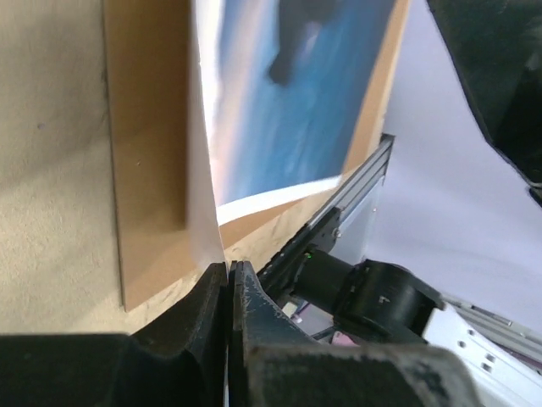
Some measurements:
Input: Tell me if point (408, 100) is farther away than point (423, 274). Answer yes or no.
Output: no
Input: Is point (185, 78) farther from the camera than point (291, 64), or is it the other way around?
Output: Between point (185, 78) and point (291, 64), the more distant from the lens is point (291, 64).
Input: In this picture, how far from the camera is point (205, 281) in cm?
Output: The range from the camera to point (205, 281) is 11.4 centimeters.
